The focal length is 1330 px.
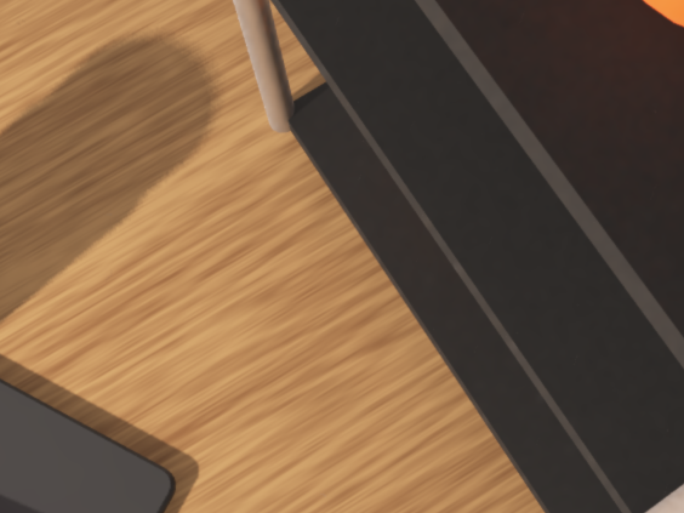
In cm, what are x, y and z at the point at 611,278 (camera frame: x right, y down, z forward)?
(10.4, 0.8, 51.6)

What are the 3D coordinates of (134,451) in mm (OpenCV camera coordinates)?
(-110, 103, 707)

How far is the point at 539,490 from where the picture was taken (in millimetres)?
679

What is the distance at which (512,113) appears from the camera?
34.3cm

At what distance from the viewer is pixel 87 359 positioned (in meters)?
0.73

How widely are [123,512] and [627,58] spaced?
1.451 ft

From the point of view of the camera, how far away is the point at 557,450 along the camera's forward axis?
684mm

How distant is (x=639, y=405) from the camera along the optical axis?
50.1cm

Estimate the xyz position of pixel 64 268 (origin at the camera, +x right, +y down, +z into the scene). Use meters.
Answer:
(-0.155, 0.007, 0.747)

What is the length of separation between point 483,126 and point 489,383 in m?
0.20

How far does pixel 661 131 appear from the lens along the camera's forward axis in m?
0.33

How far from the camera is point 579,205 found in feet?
1.10

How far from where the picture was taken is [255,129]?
0.77m

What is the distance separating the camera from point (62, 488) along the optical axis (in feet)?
2.30
